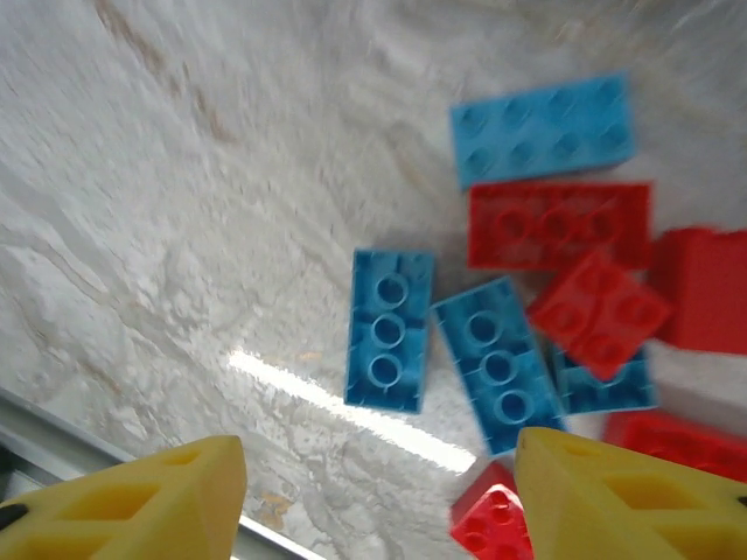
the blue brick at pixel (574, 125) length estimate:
0.063 metres
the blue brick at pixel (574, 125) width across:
0.032 metres
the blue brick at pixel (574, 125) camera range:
0.166 metres
